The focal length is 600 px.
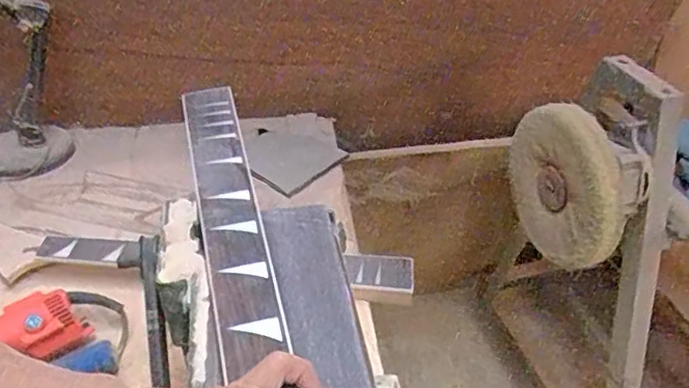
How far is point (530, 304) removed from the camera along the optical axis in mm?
1648

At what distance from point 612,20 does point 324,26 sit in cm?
75.4

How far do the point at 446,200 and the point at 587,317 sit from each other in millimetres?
626

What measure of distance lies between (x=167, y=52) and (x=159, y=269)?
0.69 m

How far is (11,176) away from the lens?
3.279ft

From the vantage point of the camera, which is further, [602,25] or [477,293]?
[477,293]

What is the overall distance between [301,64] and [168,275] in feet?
2.18

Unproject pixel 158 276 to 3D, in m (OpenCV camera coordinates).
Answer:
(-0.151, 0.067, 0.487)

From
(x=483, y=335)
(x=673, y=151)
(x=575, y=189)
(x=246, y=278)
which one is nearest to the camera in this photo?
(x=246, y=278)

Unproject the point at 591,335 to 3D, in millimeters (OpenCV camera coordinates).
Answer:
(656, 376, 1590)

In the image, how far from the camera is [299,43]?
1046mm

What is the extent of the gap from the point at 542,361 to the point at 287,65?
3.273 ft

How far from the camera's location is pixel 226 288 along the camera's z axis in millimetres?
428

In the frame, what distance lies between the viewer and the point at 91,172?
3.360 feet

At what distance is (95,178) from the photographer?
1.01 metres

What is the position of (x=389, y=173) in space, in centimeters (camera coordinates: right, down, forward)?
(8.9, -4.0, 118.4)

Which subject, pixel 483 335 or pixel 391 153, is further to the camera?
pixel 483 335

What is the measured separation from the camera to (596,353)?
1.56 metres

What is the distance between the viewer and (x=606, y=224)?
2.864 ft

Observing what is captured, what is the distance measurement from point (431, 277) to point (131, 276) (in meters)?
0.95

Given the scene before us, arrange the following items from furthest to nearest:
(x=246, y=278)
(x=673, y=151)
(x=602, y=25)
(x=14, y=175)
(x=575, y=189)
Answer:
(x=602, y=25), (x=673, y=151), (x=14, y=175), (x=575, y=189), (x=246, y=278)

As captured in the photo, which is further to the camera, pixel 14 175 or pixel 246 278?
pixel 14 175

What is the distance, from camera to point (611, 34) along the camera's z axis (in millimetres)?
1441
